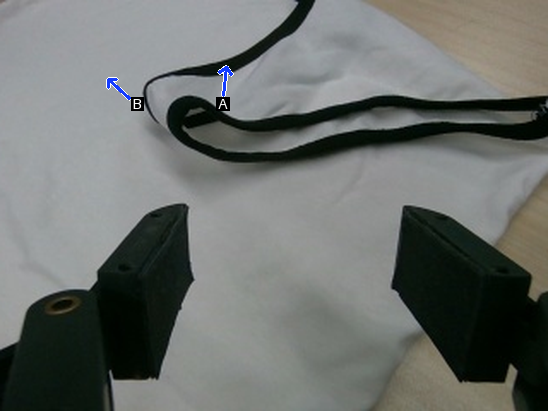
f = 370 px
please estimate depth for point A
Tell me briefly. Maybe 20.8 cm.
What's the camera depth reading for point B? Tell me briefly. Roughly 21.1 cm from the viewpoint.
